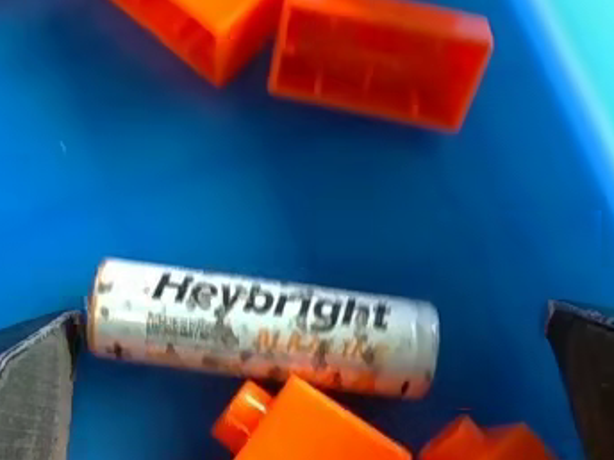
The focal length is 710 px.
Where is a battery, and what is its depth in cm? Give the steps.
Position in the image: (154, 314)
Edges: (90, 305), (435, 352)
Apparent size = sqrt((435 - 90)^2 + (352 - 305)^2) = 348 px
Actual size ≈ 5.0 cm
Depth = focal length * actual size / apparent size = 710 * 5.0 / 348 = 10.2 cm
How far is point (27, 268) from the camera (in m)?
0.111
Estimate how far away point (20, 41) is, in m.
0.120
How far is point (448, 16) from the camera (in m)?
0.107
